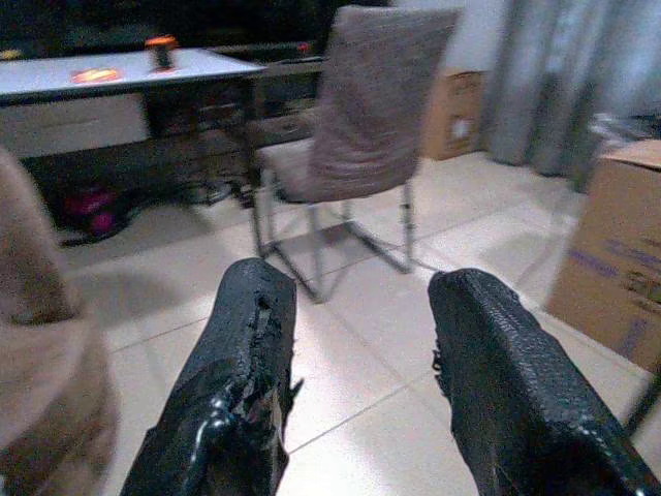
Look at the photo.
### Depth check: is the surface at 539,344 in front of the surface at 407,70 from the camera's point of view? (yes/no)
yes

### What's the depth of the surface at 237,320 in this frame?
7.0 centimeters

### Camera distance of the surface at 85,312?
91.8 centimeters

### Depth of the surface at 638,186 from the viewer?
97.6 centimeters

